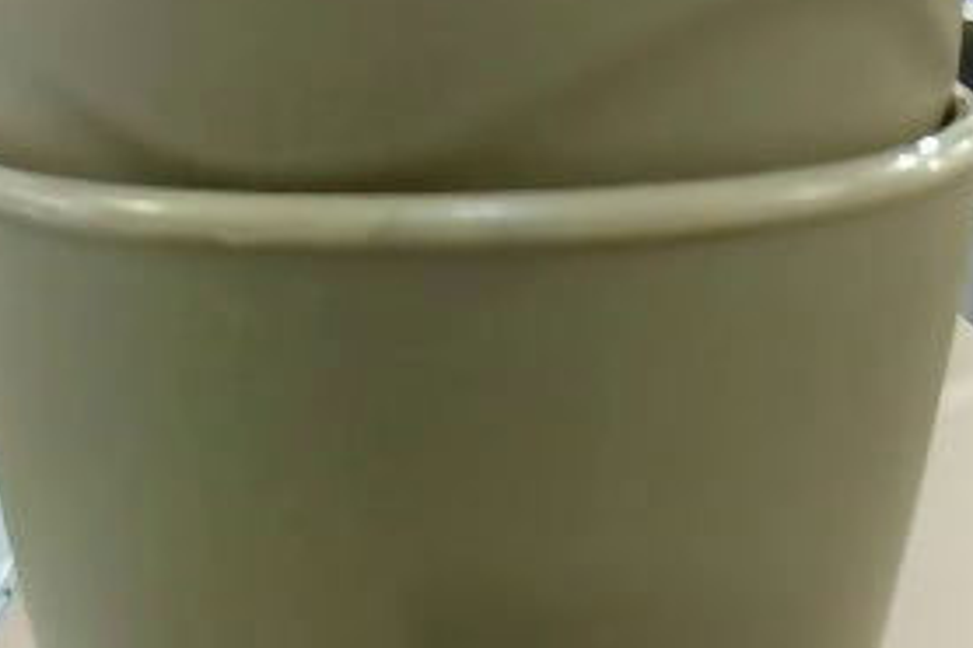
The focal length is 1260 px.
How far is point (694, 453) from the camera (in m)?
0.070
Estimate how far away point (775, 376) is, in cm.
6.8
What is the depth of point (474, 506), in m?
0.070
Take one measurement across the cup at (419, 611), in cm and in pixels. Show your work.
Real span ≈ 6.2 cm
Edges: (32, 617), (886, 605)
Span in the image = sqrt((886 - 32)^2 + (617 - 605)^2) = 854 px
